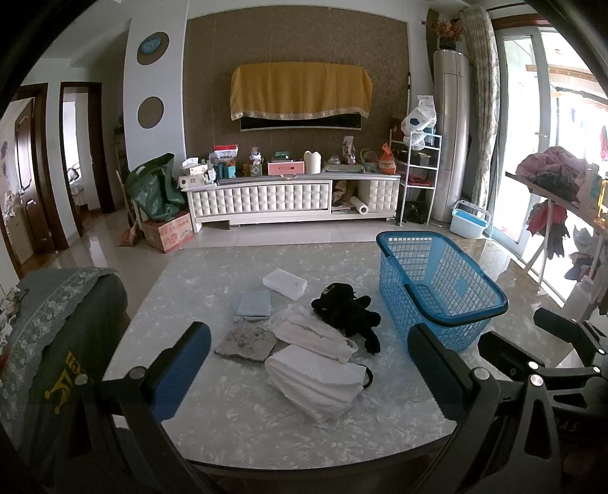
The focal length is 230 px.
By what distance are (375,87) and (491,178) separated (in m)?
1.372

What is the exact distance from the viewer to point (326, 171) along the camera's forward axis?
173.4 cm

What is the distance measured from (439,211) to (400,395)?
2.057 metres

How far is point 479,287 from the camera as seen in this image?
1.124ft

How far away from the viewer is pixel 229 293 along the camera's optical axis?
0.514 m

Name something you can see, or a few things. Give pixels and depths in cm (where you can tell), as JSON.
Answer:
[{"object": "empty blue mesh basket", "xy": [437, 289]}, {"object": "white TV cabinet", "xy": [289, 198], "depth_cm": 178.2}, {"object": "white pack", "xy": [285, 282], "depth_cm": 52.3}, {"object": "marble table", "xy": [247, 410], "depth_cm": 27.9}, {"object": "grey speckled cloth", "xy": [246, 344], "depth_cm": 38.8}, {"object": "black plush toy", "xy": [348, 310], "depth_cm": 40.9}]

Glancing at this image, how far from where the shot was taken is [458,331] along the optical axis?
0.288 meters

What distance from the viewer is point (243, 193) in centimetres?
171.6

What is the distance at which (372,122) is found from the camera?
1.792 meters

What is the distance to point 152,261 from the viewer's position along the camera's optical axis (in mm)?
1441

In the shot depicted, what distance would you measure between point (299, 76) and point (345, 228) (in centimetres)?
134.9

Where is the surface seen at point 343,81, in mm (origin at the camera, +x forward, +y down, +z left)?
(1559, -1458, -313)

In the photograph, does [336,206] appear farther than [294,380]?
Yes

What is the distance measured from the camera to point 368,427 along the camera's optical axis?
25.3cm

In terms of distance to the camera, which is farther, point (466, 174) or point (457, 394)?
point (466, 174)

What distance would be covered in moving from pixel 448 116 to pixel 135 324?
2.370 meters

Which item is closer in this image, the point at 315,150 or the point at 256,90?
the point at 256,90

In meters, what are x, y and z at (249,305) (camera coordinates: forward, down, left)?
(0.474, 0.108, 0.121)
